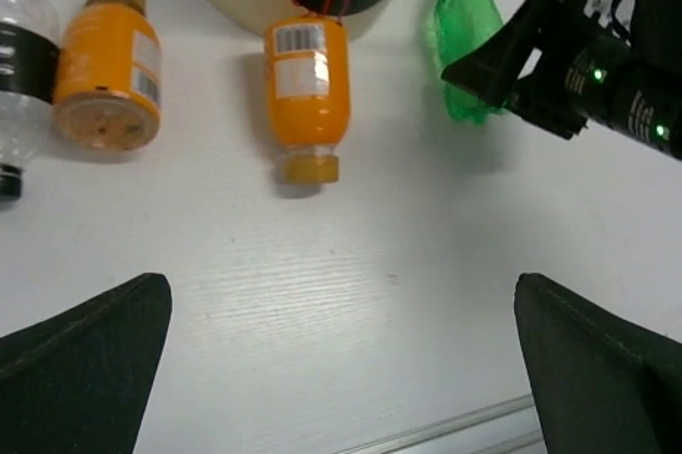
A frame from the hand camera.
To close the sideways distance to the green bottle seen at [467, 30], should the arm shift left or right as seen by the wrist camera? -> right
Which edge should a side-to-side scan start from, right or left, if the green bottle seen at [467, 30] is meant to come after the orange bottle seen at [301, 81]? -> left
